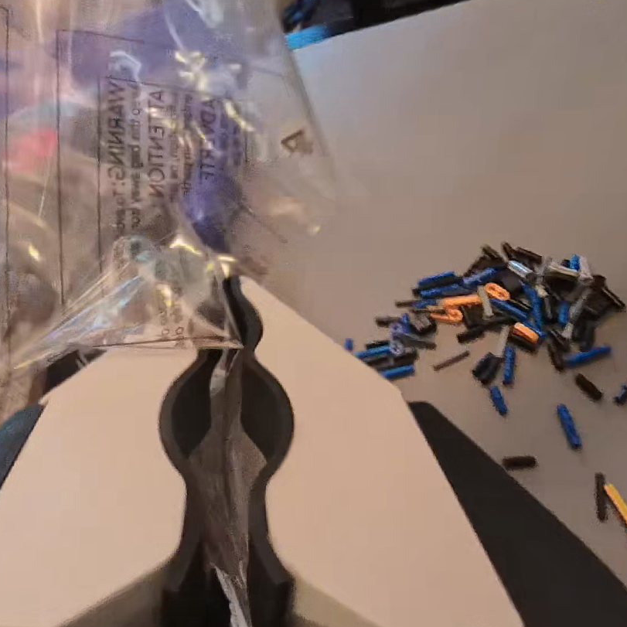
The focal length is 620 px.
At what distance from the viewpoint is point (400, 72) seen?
564mm

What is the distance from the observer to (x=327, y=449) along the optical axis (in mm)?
87

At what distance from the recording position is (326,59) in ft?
1.976

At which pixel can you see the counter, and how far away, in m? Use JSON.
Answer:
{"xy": [491, 120], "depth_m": 0.505}

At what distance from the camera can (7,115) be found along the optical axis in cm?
11.3

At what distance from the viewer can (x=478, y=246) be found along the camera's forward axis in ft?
1.455

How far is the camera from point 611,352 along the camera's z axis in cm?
37.9

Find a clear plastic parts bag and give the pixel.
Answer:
(97, 120)
